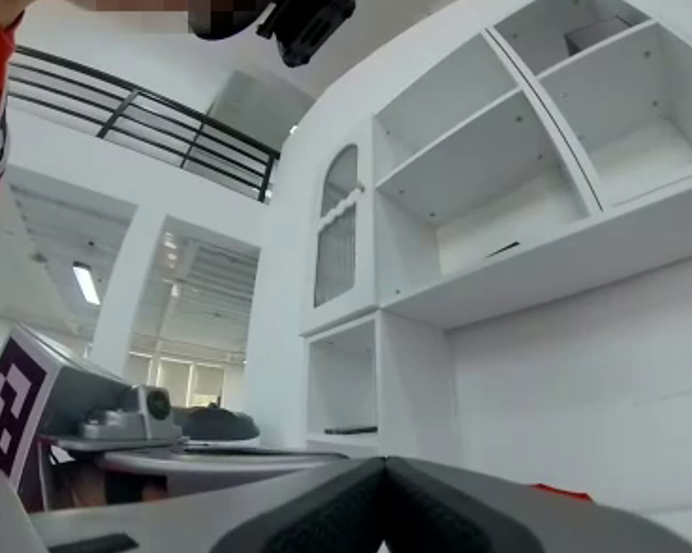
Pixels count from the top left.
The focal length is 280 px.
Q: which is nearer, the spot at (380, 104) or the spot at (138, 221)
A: The spot at (380, 104).
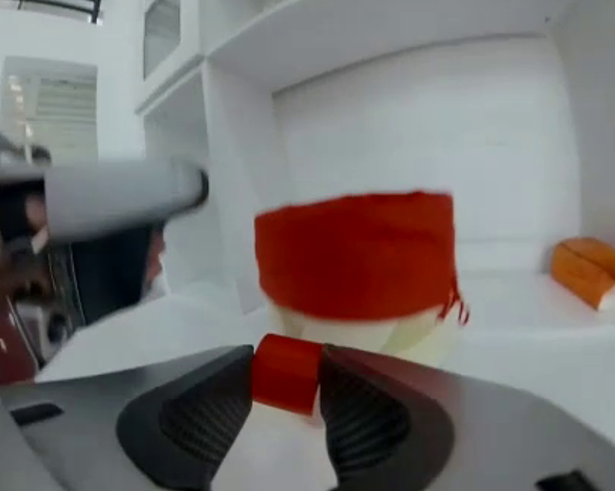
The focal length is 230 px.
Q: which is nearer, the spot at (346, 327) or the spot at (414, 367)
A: The spot at (414, 367).
